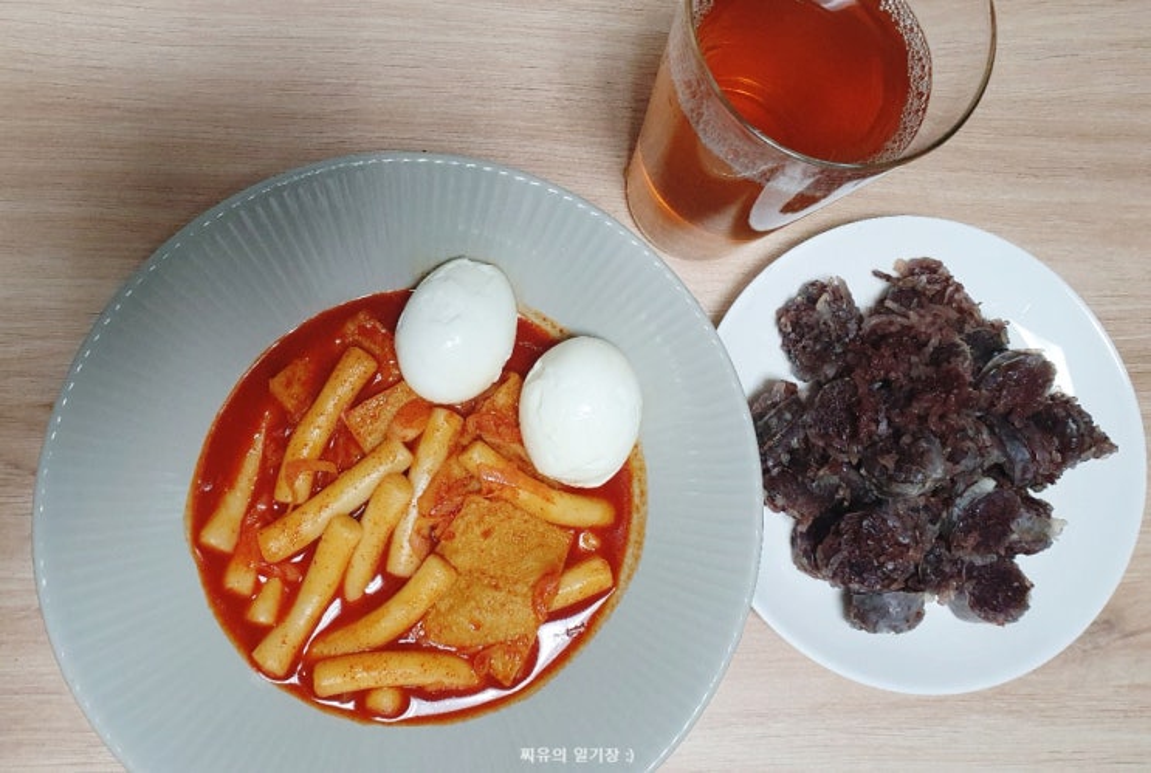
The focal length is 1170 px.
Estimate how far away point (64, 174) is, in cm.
42.1
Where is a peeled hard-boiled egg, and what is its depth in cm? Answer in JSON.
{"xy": [580, 411], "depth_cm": 40.0}
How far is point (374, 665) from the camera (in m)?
0.397
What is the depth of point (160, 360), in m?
0.395
